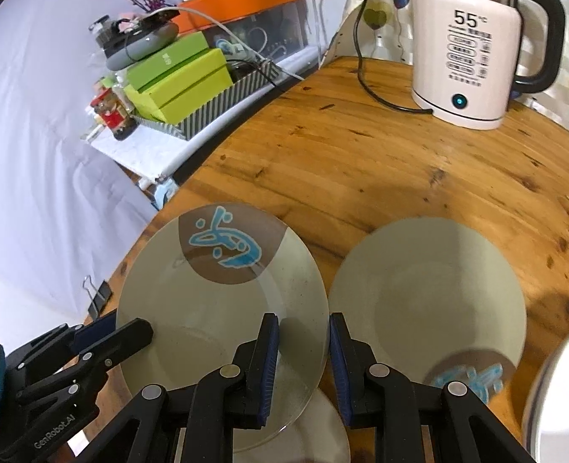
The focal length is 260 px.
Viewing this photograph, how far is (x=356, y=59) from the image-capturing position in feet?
1.38

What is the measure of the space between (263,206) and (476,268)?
19.9cm

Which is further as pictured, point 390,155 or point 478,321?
point 390,155

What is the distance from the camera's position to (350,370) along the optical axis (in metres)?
0.07

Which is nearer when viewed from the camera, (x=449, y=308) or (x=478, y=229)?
(x=449, y=308)

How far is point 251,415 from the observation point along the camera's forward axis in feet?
0.20

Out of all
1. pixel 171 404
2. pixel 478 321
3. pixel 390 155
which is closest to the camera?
pixel 171 404

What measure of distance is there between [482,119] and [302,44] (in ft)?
1.53

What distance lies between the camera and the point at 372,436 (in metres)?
0.12

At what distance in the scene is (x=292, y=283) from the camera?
12.9 cm

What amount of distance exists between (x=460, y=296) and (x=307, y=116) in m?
0.28

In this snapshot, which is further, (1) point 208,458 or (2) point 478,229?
(2) point 478,229

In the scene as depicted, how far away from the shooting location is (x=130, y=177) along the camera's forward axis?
3.105 feet

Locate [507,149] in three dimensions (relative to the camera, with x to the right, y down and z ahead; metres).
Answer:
(0.267, -0.108, 0.217)

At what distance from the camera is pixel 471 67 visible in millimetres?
186

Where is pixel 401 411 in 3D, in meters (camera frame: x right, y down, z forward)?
(0.031, 0.048, 0.052)

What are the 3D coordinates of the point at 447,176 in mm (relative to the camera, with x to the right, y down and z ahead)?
(161, -58, 218)

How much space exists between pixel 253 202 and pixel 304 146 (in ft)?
0.30

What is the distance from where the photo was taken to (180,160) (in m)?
0.38

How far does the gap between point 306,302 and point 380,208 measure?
134 millimetres

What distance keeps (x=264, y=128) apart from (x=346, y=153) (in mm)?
128

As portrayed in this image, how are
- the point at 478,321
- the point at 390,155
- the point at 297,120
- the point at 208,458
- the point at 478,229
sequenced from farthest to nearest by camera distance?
the point at 297,120, the point at 390,155, the point at 478,229, the point at 478,321, the point at 208,458

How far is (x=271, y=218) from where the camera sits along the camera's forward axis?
0.479 feet
